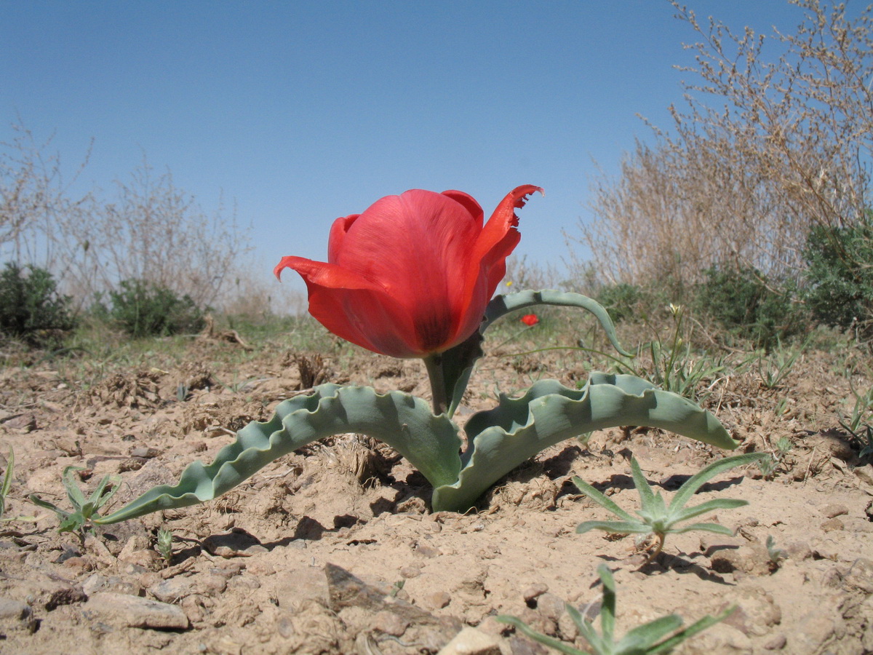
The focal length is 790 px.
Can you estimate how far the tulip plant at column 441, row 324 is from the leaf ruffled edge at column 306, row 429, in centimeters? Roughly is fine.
5cm
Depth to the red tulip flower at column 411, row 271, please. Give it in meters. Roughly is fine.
0.24m
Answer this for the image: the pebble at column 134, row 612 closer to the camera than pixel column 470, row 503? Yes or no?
yes
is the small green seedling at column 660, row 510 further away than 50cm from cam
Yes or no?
no
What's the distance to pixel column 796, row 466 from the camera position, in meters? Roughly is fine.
0.29m
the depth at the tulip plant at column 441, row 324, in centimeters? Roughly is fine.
25cm
